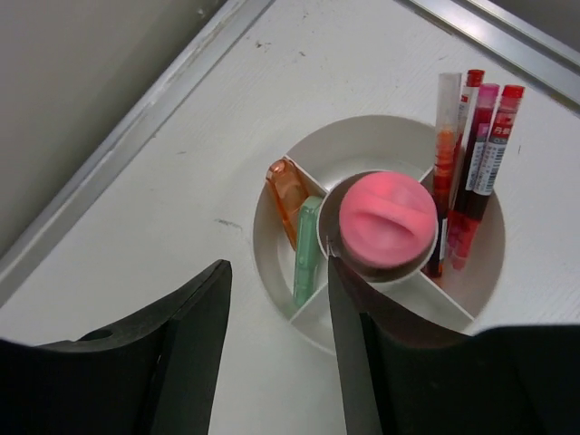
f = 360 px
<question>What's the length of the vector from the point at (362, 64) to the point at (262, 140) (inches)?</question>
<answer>4.6</answer>
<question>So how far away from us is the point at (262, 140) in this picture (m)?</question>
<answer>0.335</answer>
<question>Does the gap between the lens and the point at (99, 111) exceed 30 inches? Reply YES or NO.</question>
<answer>NO</answer>
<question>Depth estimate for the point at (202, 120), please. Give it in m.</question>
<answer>0.350</answer>
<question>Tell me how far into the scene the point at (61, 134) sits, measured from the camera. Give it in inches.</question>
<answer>13.5</answer>
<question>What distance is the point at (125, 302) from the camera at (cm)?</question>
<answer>33.3</answer>
